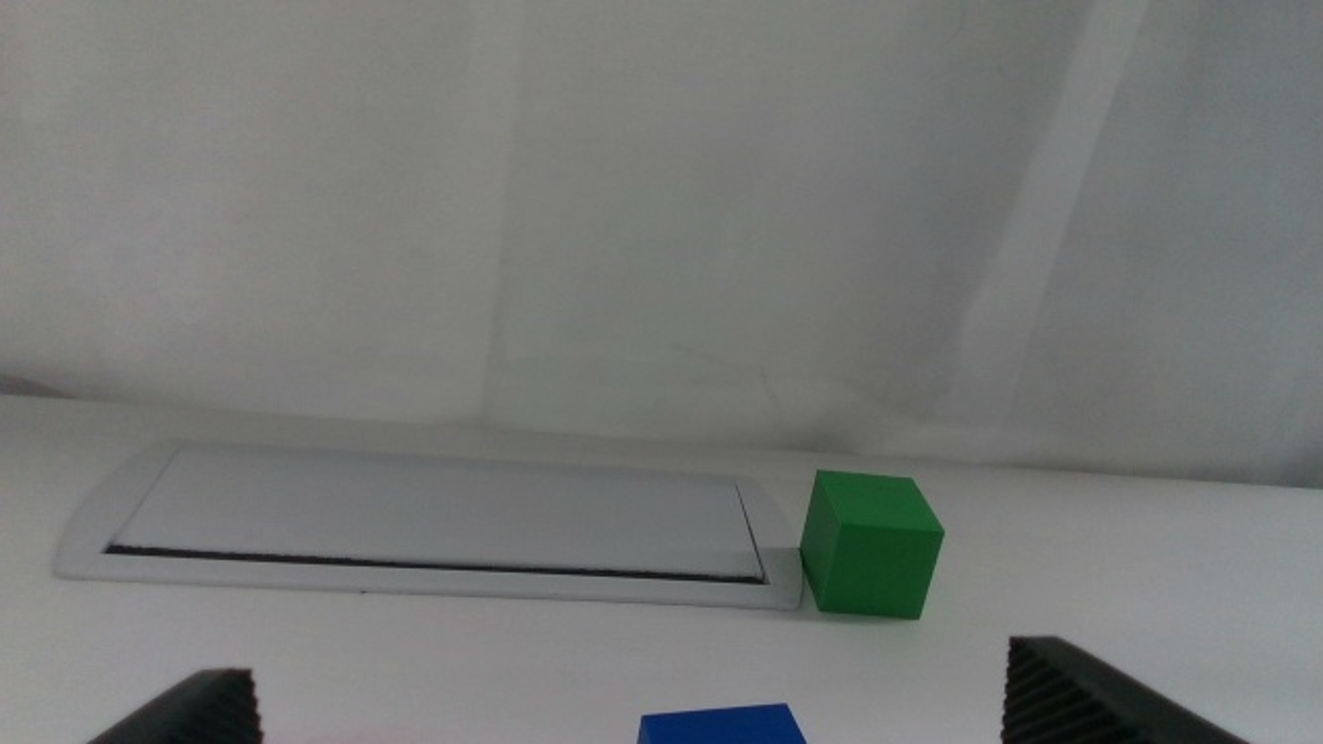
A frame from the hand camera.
(1) I'm curious how wide the small matte green cube is. (in cm) Roughly is fine.
Solution: About 6 cm.
(2) Say the depth of the small matte green cube. (in cm) Roughly is fine.
Solution: About 43 cm.
